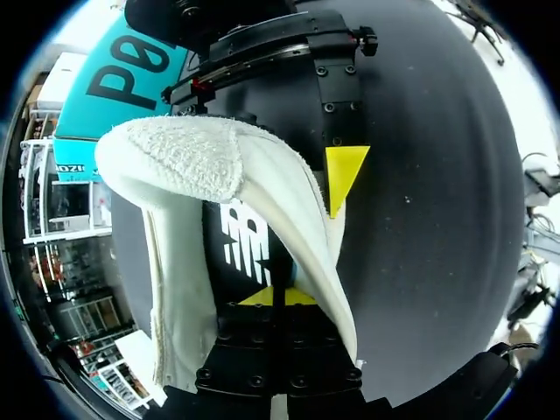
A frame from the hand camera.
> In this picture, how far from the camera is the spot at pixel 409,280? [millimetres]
Around 99mm.
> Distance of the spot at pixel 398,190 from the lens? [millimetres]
About 101mm.
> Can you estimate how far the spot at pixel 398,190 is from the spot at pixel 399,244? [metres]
They're about 0.035m apart.
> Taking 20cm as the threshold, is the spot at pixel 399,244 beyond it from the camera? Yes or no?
no
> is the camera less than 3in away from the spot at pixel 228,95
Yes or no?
no
